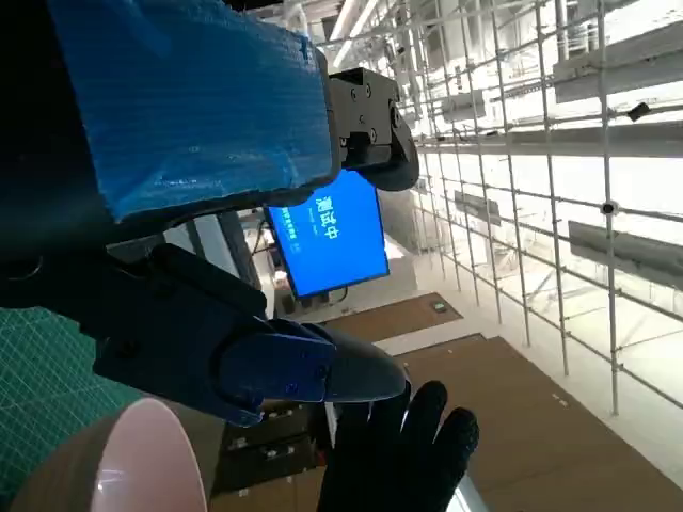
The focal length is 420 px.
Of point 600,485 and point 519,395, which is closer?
point 600,485

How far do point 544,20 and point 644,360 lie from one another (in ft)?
8.087

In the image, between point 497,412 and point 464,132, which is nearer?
point 497,412

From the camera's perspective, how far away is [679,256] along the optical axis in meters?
2.354

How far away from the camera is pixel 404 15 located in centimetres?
460.9

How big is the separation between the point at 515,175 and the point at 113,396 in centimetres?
382.1

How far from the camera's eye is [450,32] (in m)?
4.146

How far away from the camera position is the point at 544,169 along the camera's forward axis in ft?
10.888

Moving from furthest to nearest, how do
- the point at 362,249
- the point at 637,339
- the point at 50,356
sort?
the point at 637,339 → the point at 362,249 → the point at 50,356

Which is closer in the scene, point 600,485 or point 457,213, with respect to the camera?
point 600,485

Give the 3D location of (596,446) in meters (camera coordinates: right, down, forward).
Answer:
(1.504, 1.104, 2.435)

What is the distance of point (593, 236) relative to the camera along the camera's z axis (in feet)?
9.706

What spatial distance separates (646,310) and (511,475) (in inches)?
55.65

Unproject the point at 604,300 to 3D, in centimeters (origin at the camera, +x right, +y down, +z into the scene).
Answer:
(193.1, 30.4, 303.2)

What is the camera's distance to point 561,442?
2.509 meters

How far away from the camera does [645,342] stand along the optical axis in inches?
109.09

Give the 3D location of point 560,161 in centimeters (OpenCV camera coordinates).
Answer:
(165.6, -73.0, 312.1)

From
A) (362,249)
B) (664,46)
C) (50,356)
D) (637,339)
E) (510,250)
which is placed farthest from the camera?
(510,250)

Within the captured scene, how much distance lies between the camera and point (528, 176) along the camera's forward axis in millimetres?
3534

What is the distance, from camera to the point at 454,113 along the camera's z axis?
434.4cm

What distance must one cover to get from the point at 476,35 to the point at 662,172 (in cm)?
218.6

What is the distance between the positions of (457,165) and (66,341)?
454.2 cm

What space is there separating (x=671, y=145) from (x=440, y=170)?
9.219ft
